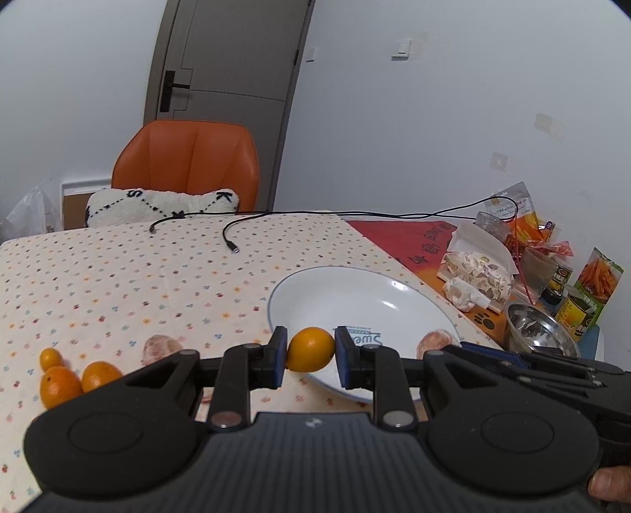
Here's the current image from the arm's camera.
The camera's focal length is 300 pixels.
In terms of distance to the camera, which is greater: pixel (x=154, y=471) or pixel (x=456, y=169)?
Pixel (x=456, y=169).
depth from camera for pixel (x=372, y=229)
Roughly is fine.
~65 cm.
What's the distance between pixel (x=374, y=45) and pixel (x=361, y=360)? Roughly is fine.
~140 cm.
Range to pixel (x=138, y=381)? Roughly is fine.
~7 cm.
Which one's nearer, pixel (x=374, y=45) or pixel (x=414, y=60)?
Pixel (x=414, y=60).
